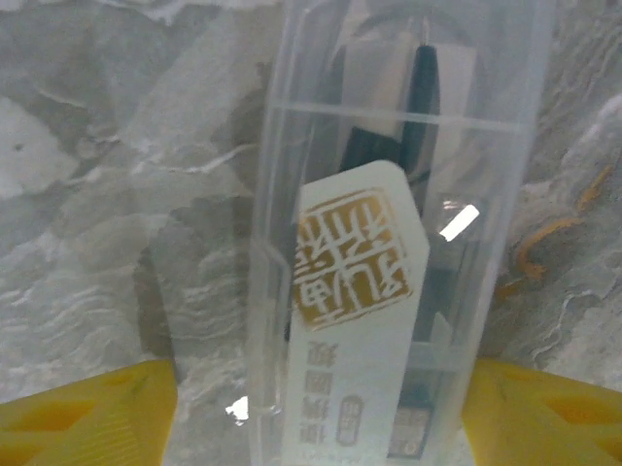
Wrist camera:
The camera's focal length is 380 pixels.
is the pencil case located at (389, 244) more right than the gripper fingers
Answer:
yes
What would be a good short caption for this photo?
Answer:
Clear pencil case between yellow gripper fingers
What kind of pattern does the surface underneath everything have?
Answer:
It has a grey, marble-like pattern with swirling streaks and a few rusty orange veins.
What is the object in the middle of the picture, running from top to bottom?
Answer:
It is a clear plastic pencil case with stationery inside.
